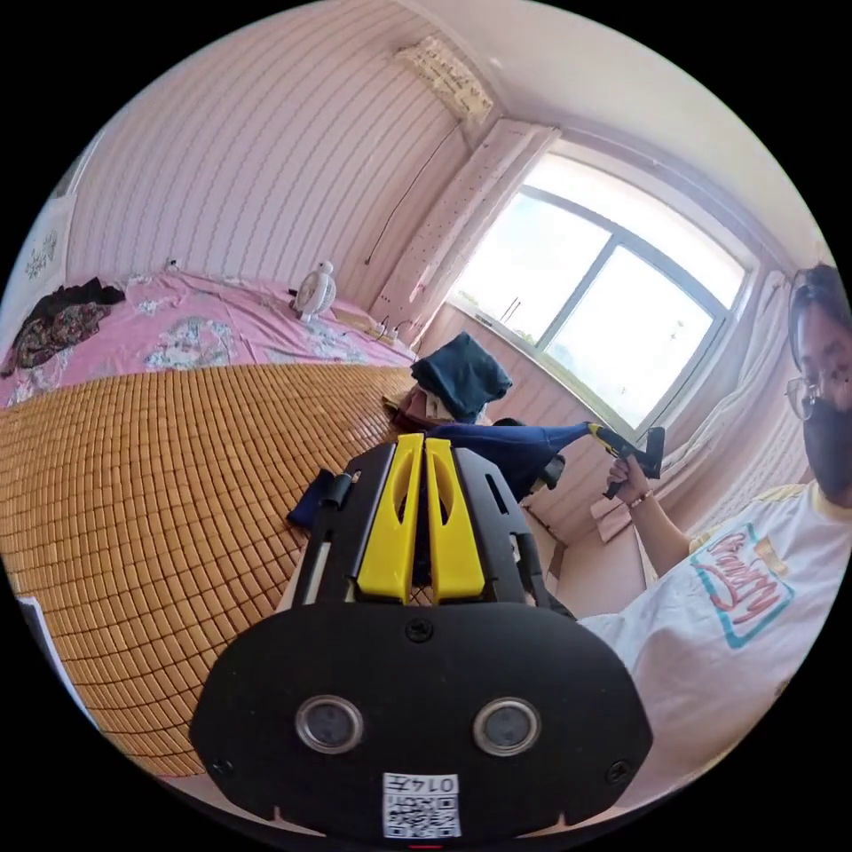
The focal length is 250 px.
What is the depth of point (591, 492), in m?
1.474
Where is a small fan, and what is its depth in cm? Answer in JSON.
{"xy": [318, 291], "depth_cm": 96.0}
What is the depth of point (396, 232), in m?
1.608
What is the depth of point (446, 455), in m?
0.108
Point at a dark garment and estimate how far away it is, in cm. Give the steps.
Pixel: (462, 374)
Opposite edges: (436, 350), (487, 402)
Apparent span = √((487 - 436)² + (402 - 350)²) = 73 px
Actual span ≈ 22.6 cm
Distance from the camera = focal length · actual span / apparent span = 250 · 22.6 / 73 = 77.4 cm
